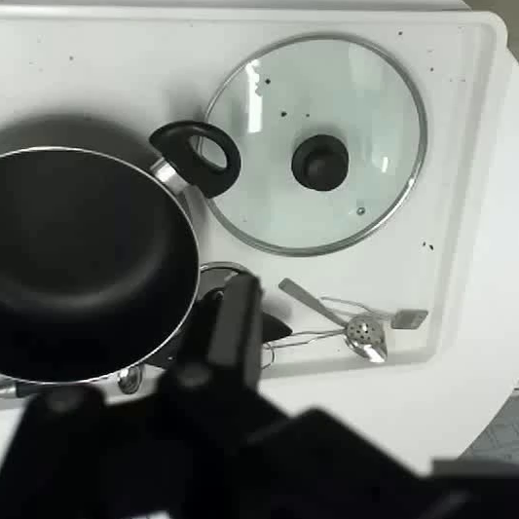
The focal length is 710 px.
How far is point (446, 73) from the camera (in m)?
0.75
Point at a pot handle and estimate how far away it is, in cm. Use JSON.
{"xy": [197, 159], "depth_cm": 60.7}
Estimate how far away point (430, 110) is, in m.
0.77
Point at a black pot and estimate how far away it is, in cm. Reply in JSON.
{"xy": [55, 262], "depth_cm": 74.3}
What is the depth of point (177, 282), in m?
0.75
